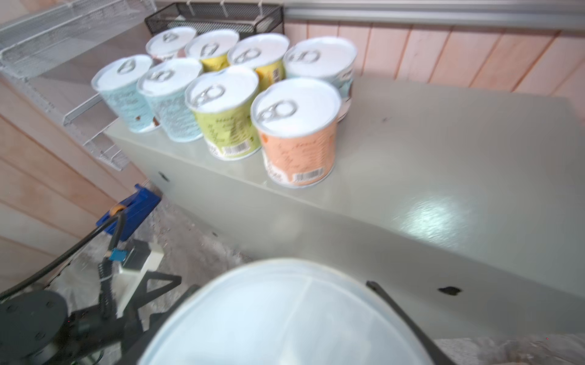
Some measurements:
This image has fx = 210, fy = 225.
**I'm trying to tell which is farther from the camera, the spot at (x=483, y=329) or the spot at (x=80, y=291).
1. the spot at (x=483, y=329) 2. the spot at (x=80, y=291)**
2.

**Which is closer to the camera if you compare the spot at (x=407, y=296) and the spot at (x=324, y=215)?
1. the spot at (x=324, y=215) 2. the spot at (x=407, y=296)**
1.

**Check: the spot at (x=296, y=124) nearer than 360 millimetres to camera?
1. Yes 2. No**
1.

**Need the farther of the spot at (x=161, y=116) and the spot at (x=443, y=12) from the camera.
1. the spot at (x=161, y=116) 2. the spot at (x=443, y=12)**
2.

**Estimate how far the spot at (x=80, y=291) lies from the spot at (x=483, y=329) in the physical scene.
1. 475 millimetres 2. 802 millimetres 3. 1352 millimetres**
2.

